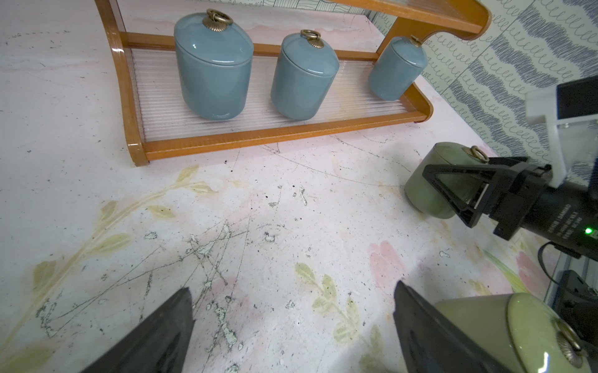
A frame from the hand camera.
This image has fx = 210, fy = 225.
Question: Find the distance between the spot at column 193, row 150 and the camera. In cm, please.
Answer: 22.4

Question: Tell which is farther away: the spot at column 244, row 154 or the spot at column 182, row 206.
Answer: spot at column 244, row 154

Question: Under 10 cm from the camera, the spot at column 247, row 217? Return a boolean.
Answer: False

